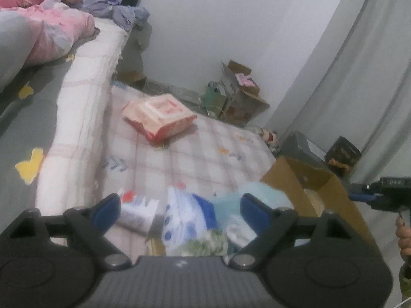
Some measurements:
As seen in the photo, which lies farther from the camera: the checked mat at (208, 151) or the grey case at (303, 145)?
grey case
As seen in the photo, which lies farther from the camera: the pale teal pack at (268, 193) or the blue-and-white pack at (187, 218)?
pale teal pack
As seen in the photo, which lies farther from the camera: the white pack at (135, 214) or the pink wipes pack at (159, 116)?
pink wipes pack
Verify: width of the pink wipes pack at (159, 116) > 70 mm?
Yes.
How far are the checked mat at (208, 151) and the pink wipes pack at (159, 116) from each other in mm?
160
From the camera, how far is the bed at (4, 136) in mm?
257
